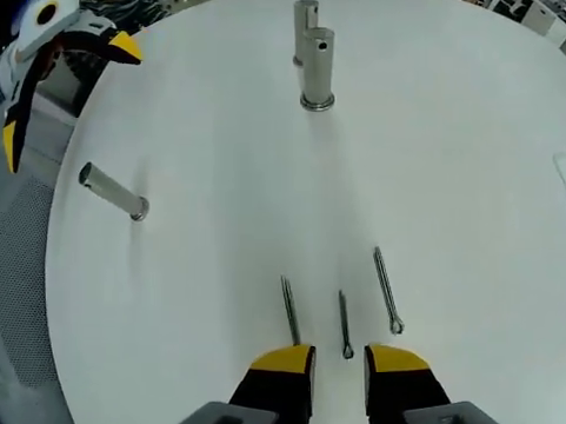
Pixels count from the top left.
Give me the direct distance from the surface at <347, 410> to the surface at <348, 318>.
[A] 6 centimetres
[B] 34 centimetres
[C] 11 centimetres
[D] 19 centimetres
A
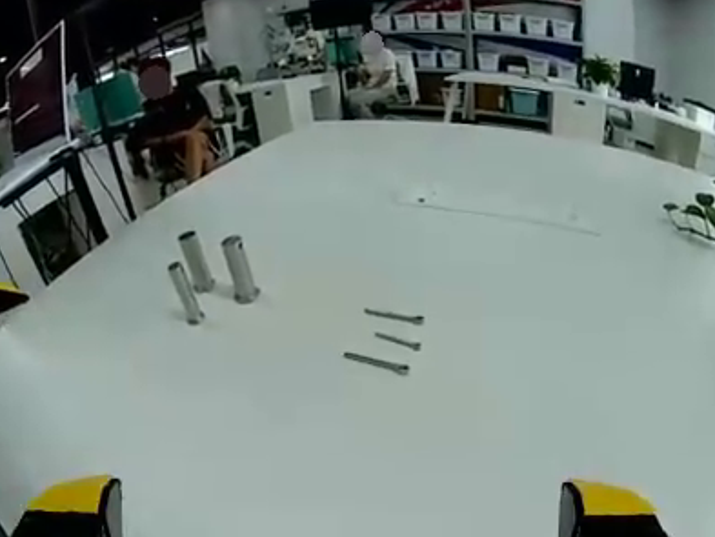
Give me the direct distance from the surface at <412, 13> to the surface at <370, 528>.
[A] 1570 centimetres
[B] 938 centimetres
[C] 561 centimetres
C
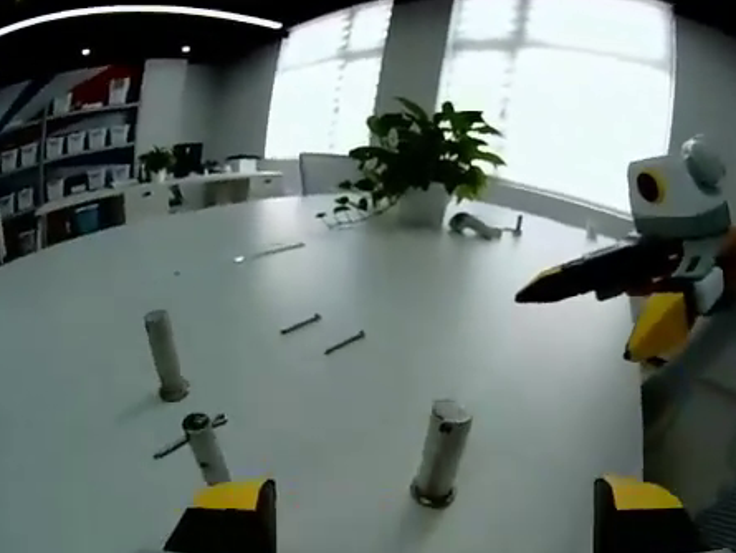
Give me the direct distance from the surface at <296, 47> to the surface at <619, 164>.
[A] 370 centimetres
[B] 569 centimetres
A
